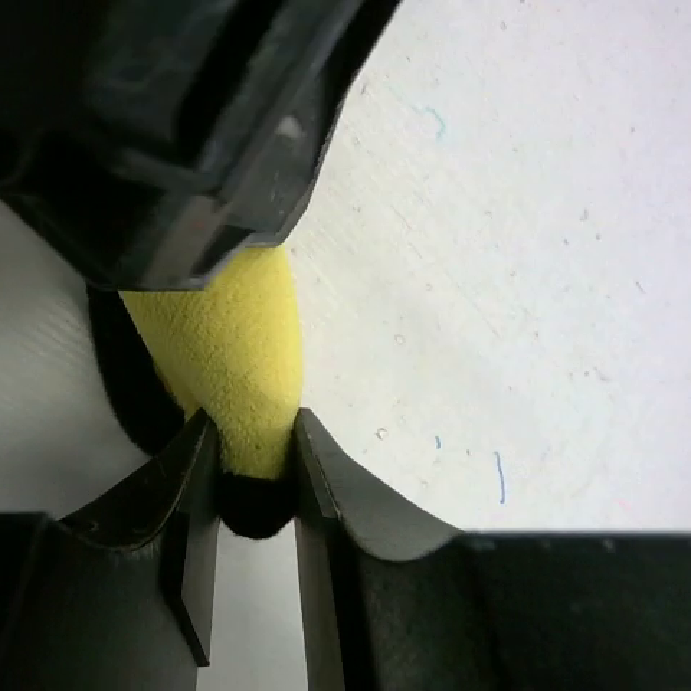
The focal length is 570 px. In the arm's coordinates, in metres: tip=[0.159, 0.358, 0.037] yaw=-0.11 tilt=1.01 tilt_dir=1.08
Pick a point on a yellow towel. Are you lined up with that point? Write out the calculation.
Yellow towel: at (223, 341)
Spot straight below the gripper: (256, 422)
Error right in the picture: about -0.016 m
Error up in the picture: about 0.020 m
Picture right, in the arm's axes = (cos(yaw), sin(yaw)) = (cos(-0.11), sin(-0.11)) = (0.994, -0.110)
Picture up, in the arm's axes = (-sin(yaw), cos(yaw)) = (0.110, 0.994)
Move = error right * picture right + error up * picture up = -0.016 * (0.994, -0.110) + 0.020 * (0.110, 0.994) = (-0.014, 0.022) m
New position = tip + move = (0.159, 0.358) + (-0.014, 0.022) = (0.145, 0.380) m
Distance to move = sqrt((-0.014)^2 + 0.022^2) = 0.026 m
Lined up (within 0.02 m)? 0.026 >= 0.02, so no
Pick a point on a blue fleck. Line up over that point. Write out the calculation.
Blue fleck: at (495, 452)
Spot straight below the gripper: (256, 422)
Error right in the picture: about 0.138 m
Error up in the picture: about -0.022 m
Picture right, in the arm's axes = (cos(yaw), sin(yaw)) = (cos(-0.11), sin(-0.11)) = (0.994, -0.110)
Picture up, in the arm's axes = (-sin(yaw), cos(yaw)) = (0.110, 0.994)
Move = error right * picture right + error up * picture up = 0.138 * (0.994, -0.110) + (-0.022) * (0.110, 0.994) = (0.135, -0.037) m
New position = tip + move = (0.159, 0.358) + (0.135, -0.037) = (0.294, 0.321) m
Distance to move = sqrt(0.135^2 + (-0.037)^2) = 0.140 m
Lined up before the move (within 0.02 m)? 0.140 >= 0.02, so no
